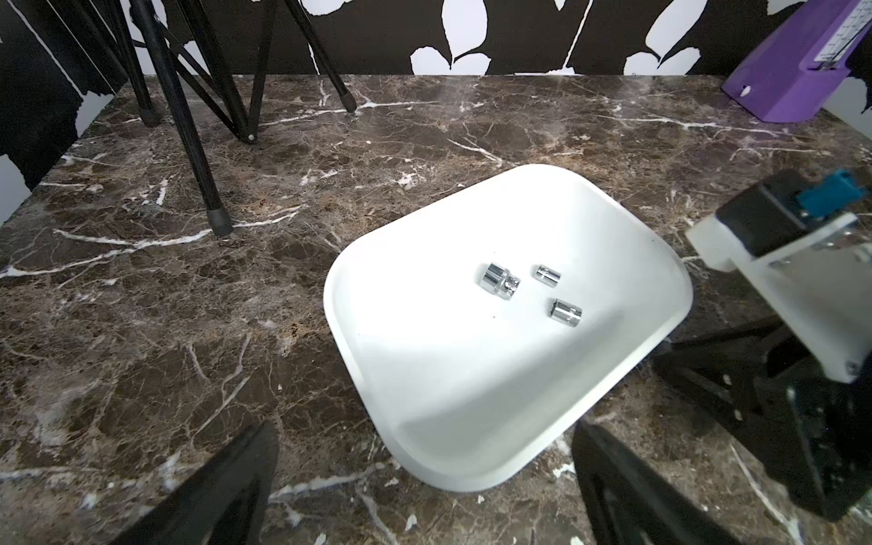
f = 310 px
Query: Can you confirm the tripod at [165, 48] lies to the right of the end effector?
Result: No
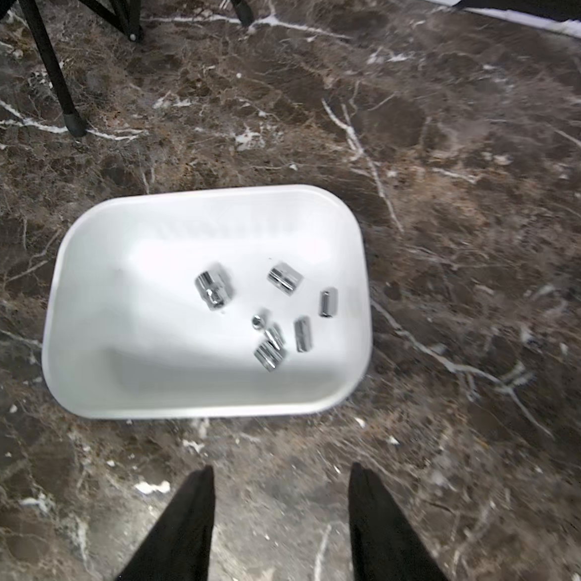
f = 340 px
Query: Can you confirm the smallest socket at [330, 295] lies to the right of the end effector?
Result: Yes
